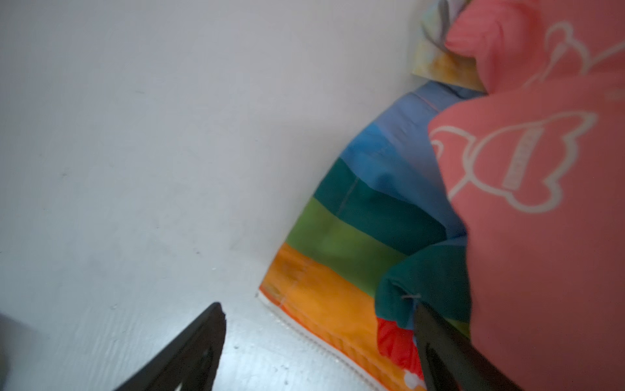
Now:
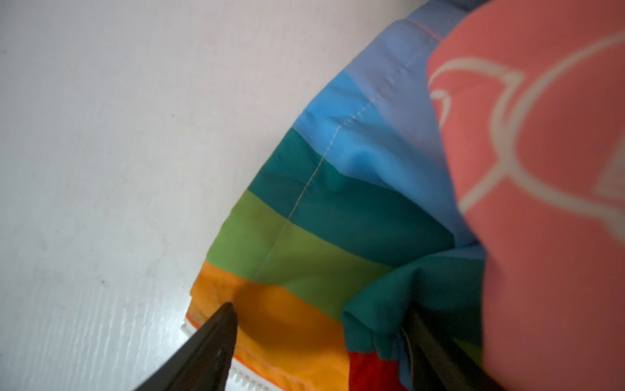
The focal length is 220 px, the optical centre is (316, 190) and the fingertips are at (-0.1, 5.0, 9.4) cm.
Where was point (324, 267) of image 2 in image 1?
[359, 252]
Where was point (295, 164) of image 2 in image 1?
[340, 180]
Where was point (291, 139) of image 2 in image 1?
[338, 164]
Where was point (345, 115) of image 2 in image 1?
[373, 150]
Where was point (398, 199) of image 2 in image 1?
[409, 207]
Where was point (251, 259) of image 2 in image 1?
[312, 243]
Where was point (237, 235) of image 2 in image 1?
[305, 224]
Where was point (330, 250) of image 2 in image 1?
[364, 238]
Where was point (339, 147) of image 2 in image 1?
[369, 171]
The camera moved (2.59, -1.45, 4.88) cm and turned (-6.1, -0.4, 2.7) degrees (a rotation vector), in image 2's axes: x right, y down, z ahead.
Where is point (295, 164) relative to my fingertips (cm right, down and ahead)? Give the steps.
In image 1: (340, 180)
Lens distortion: small
Corrected for the turn = (340, 180) rotated by (6.1, 0.4, -2.7) degrees = (341, 155)
Shift in x = 341 - 295 = 46 px
Pixels from centre = 341 - 316 = 25 px
Depth = (focal length * move right - pixels from centre * move ahead) / shift = (220 * 2.59 - 25 * 4.88) / 46 = (569.8 - 122) / 46 = 447.8 / 46 = 9.7 cm
Right of the camera = (x - centre x) * depth / focal length = (295 - 316) * 9.7 / 220 = -0.9 cm
Down from the camera = (y - centre y) * depth / focal length = (164 - 190) * 9.7 / 220 = -1.1 cm
From the fingertips = (right, down, depth) - fingertips = (-0.9, -1.1, 9.7) - (-0.1, 5.0, 9.4) = (-0.8, -6.1, 0.3) cm
Would closing now pinch that exact spot? no
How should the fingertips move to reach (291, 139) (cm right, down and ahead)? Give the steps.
In image 1: (338, 164)
Lens distortion: small
Corrected for the turn = (338, 164) rotated by (6.1, 0.4, -2.7) degrees = (338, 139)
Shift in x = 338 - 291 = 47 px
Pixels from centre = 338 - 316 = 22 px
Depth = (focal length * move right - pixels from centre * move ahead) / shift = (220 * 2.59 - 22 * 4.88) / 47 = (569.8 - 107.36) / 47 = 462.44 / 47 = 9.8 cm
Right of the camera = (x - centre x) * depth / focal length = (291 - 316) * 9.8 / 220 = -1.1 cm
Down from the camera = (y - centre y) * depth / focal length = (139 - 190) * 9.8 / 220 = -2.3 cm
From the fingertips = (right, down, depth) - fingertips = (-1.1, -2.3, 9.8) - (-0.1, 5.0, 9.4) = (-1.0, -7.3, 0.4) cm
Would closing now pinch that exact spot? no
